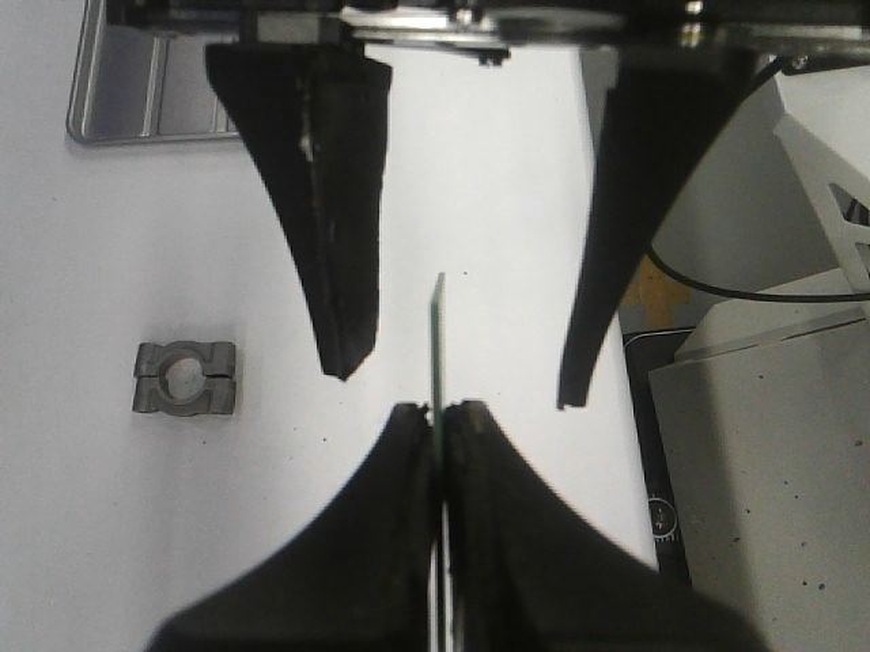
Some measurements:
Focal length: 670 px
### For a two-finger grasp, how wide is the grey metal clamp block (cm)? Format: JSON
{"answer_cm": 5}

